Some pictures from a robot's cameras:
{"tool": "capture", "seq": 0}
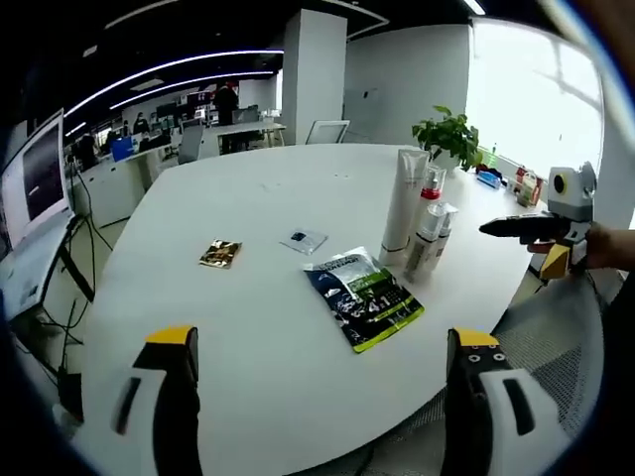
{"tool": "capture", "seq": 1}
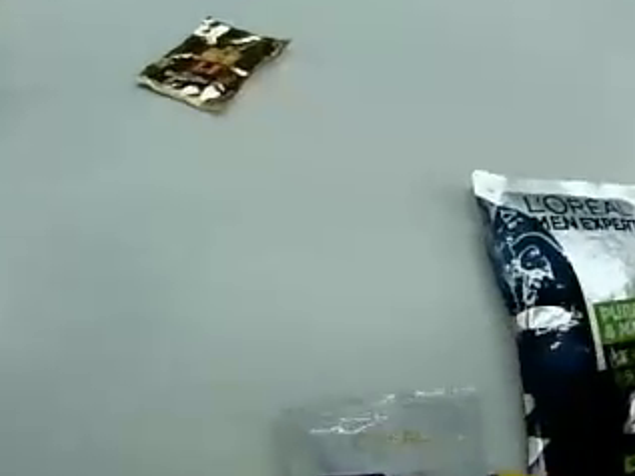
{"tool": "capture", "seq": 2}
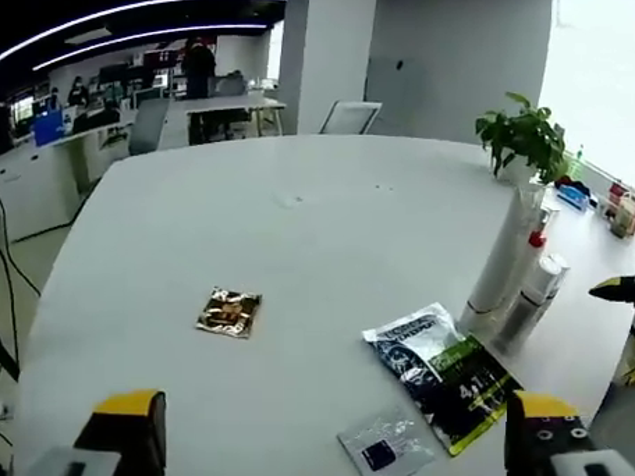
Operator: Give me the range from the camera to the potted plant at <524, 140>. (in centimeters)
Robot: 76.6
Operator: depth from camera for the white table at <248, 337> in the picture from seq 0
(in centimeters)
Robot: 22.1
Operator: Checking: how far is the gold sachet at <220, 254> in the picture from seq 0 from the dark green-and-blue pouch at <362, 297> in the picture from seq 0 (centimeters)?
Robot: 25.1
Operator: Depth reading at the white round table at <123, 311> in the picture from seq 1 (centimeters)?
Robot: 15.3
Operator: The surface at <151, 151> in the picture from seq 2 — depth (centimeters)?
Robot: 164.4
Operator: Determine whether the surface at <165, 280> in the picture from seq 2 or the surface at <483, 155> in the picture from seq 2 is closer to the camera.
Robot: surface at <165, 280> in the picture from seq 2
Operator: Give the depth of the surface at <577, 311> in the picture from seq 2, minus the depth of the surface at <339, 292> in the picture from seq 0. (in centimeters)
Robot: 5.4
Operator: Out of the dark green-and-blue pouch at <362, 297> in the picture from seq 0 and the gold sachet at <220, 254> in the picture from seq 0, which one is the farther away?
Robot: gold sachet
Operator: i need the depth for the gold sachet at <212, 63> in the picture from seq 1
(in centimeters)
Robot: 22.3
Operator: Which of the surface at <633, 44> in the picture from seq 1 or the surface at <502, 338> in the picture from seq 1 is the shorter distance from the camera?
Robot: surface at <502, 338> in the picture from seq 1
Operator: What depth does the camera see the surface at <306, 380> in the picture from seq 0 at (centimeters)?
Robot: 18.5
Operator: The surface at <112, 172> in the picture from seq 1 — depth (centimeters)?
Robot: 18.6
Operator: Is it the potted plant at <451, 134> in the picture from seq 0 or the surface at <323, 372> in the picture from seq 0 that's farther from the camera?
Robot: potted plant at <451, 134> in the picture from seq 0
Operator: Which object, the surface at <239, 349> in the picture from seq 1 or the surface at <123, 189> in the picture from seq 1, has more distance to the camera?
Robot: surface at <123, 189> in the picture from seq 1
